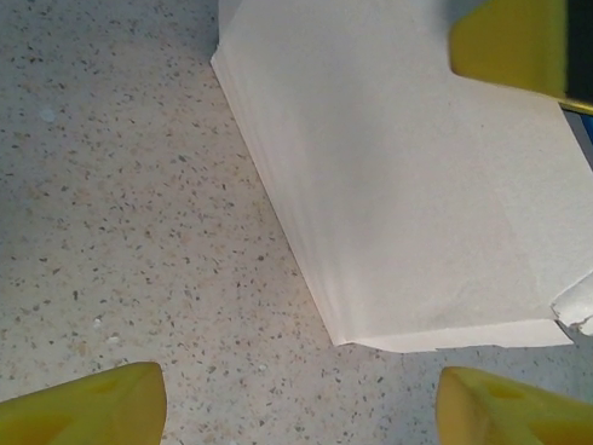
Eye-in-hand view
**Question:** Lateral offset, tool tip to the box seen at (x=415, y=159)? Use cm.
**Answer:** Roughly 4.4 cm to the right.

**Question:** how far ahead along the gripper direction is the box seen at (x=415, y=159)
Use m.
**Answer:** About 0.107 m.

